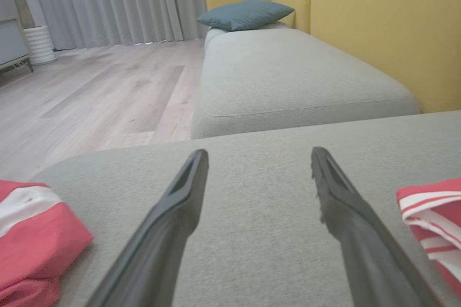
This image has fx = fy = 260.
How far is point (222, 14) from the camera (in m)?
1.617
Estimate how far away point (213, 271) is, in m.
0.212
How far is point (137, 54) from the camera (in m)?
2.860
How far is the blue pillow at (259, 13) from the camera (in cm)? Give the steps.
Actual span ≈ 63.9 cm
Edge pixels: (198, 21), (293, 9)
Apparent span = √((293 − 198)² + (21 − 9)²) = 96 px
Depth = focal length × actual span / apparent span = 260 × 63.9 / 96 = 173.1 cm
